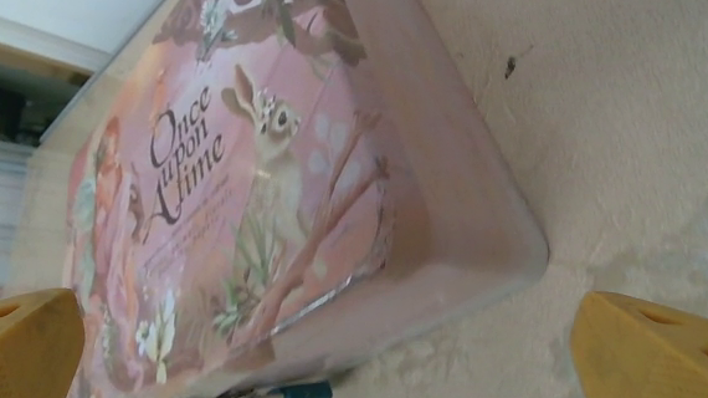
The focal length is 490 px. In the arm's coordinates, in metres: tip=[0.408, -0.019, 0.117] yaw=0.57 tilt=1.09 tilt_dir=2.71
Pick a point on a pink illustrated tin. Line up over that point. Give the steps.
Pink illustrated tin: pixel (293, 195)
Spot straight below the gripper: (556, 321)
Offset right in the image ≈ -0.032 m
Offset up in the image ≈ 0.033 m
Image right, in the arm's axes = (cos(yaw), sin(yaw)) = (cos(0.57), sin(0.57)) = (0.842, 0.540)
Image up, in the arm's axes = (-sin(yaw), cos(yaw)) = (-0.540, 0.842)
Move = offset right × image right + offset up × image up = -0.032 × (0.842, 0.540) + 0.033 × (-0.540, 0.842) = (-0.045, 0.011) m
Target = tip + move = (0.408, -0.019) + (-0.045, 0.011) = (0.363, -0.008) m
Distance to move = √((-0.045)² + 0.011²) = 0.046 m
Lined up before moving (within 0.02 m)? 0.046 ≥ 0.02, so no
